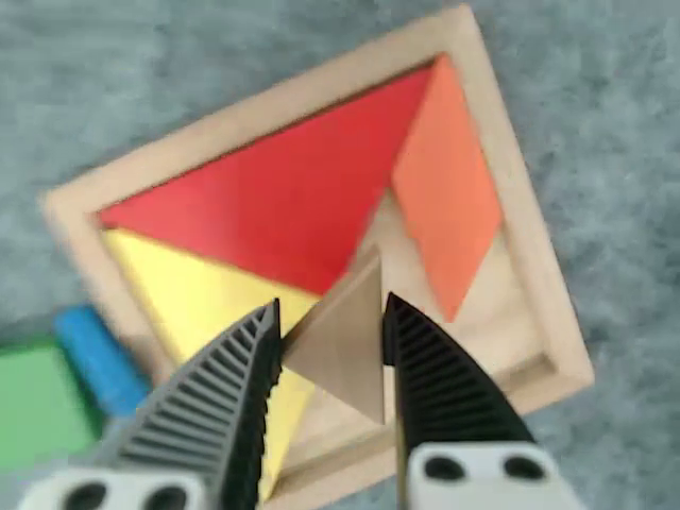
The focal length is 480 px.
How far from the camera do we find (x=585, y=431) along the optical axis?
148 mm

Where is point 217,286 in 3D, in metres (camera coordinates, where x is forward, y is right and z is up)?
(0.125, -0.029, -0.010)

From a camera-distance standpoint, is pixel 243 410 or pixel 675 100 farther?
pixel 675 100

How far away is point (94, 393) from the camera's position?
13.8cm

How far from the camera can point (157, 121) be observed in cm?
12.4

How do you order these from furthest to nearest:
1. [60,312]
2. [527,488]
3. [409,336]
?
[60,312] → [409,336] → [527,488]

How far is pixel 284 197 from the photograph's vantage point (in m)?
0.122

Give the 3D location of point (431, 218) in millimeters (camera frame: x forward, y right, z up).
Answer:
(128, 27, 8)

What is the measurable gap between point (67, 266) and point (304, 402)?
0.075 m

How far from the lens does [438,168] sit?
0.124 meters

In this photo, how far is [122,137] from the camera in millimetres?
124

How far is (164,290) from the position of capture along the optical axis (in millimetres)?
123

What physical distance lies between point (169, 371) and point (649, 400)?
0.141 metres

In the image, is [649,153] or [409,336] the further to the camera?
[649,153]

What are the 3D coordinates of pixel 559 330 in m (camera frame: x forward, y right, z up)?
(0.137, 0.065, -0.023)

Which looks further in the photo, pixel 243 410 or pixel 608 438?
pixel 608 438

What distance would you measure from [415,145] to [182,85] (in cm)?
6.1

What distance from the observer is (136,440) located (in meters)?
0.080

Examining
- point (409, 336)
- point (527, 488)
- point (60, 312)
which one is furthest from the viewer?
point (60, 312)

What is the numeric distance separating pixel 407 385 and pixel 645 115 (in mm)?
101

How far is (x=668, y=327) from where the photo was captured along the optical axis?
0.477ft

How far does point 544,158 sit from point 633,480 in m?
0.109

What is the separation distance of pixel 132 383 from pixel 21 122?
0.237 feet
